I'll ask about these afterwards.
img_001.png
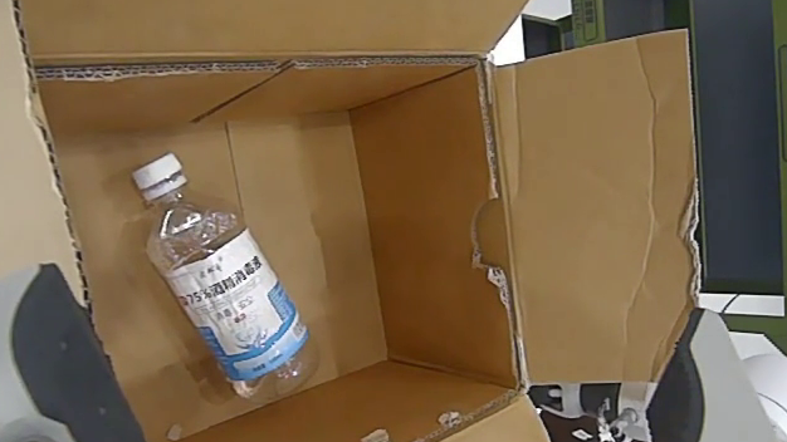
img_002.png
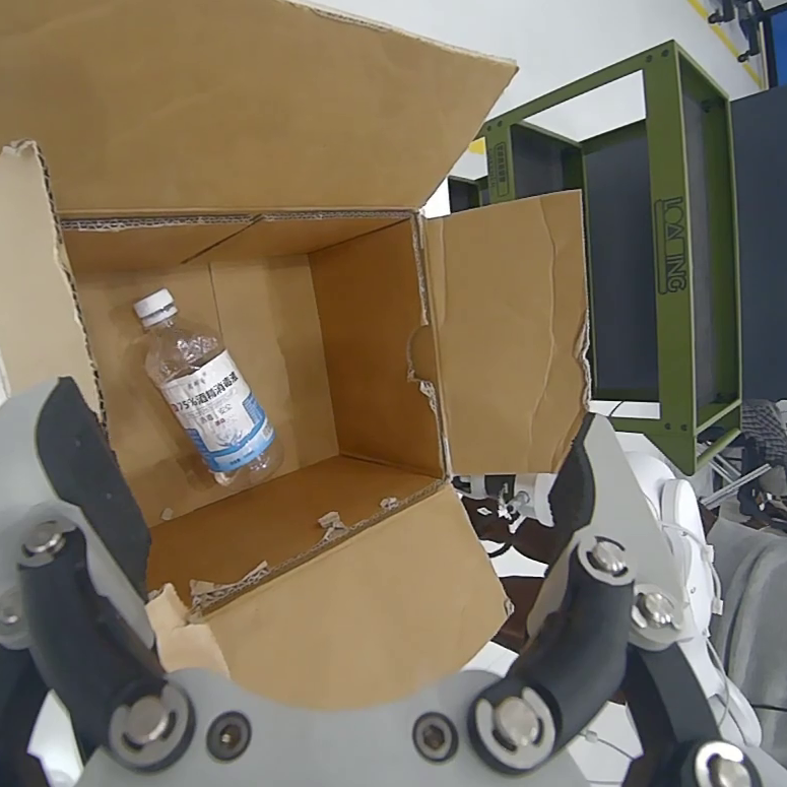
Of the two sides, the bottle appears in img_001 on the left.
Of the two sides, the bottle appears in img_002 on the left.
